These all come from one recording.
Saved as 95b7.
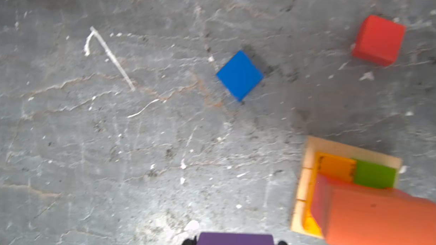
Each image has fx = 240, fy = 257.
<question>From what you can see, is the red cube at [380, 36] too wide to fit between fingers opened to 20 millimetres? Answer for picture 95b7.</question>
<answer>yes</answer>
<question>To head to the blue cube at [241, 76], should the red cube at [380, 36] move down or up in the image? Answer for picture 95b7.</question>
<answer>down</answer>
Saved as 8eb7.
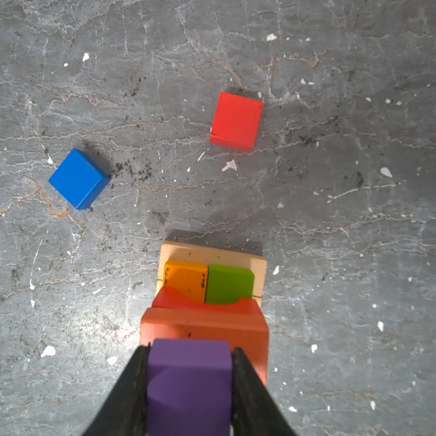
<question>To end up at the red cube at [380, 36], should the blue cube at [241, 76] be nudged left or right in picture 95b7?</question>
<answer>right</answer>
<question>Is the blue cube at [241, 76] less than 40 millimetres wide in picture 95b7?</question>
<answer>yes</answer>
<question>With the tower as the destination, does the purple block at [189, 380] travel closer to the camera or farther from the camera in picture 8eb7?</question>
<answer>farther</answer>
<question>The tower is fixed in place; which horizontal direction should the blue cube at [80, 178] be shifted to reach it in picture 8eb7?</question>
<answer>right</answer>
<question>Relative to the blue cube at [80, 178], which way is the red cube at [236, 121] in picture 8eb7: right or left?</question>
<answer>right</answer>
